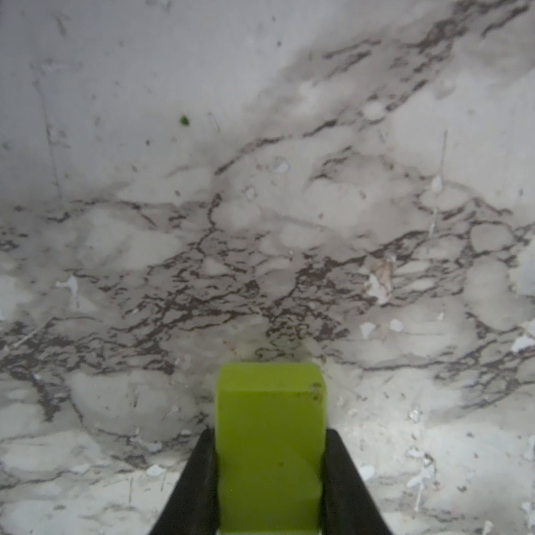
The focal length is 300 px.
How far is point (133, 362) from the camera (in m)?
0.095
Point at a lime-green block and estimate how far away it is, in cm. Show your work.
Pixel: (272, 405)
Opposite edges: (216, 447), (324, 449)
Span in pixels = sqrt((324 - 216)^2 + (449 - 447)^2) = 108 px
True span ≈ 2.9 cm
Depth = focal length * true span / span in pixels = 300 * 2.9 / 108 = 8.1 cm
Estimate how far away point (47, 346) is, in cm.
9.4
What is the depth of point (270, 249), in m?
0.090
